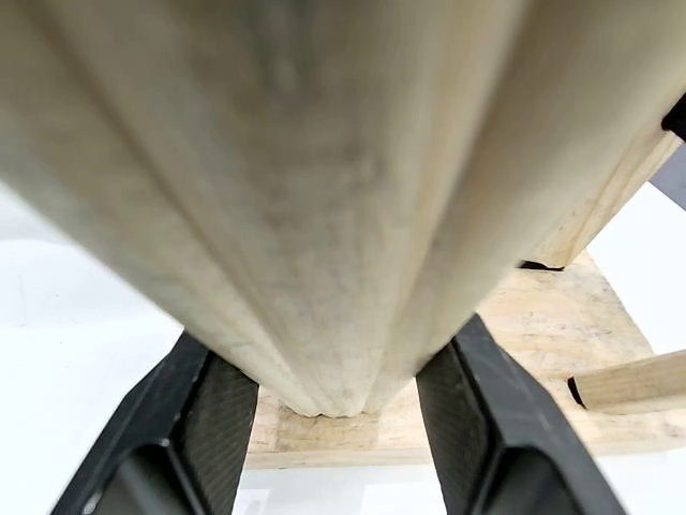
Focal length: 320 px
Comparing the point at (x=140, y=94) and the point at (x=611, y=332), the smaller distance from the camera belongs to the point at (x=140, y=94).
The point at (x=590, y=391) and the point at (x=671, y=210) sit about 241mm from each other.
Along the camera's viewing axis, the point at (x=671, y=210) is 281mm out.
The image puts the point at (x=131, y=221) at a depth of 40mm.
From where the picture was taken, the point at (x=573, y=295) is about 203mm away.
